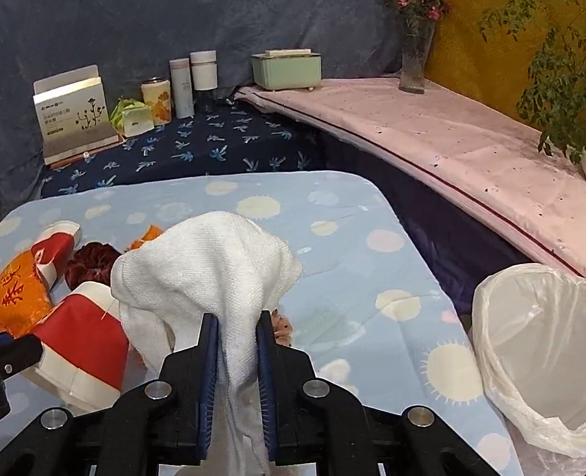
Which one's further back, the green case at pixel [285, 70] or the white glove at pixel [205, 268]?
the green case
From the camera's point of view, is pixel [1, 398] more than 20 cm away? Reply YES or NO.
NO
From the camera's point of view, is pixel [414, 46] or the box at pixel [74, 113] farther away?
pixel [414, 46]
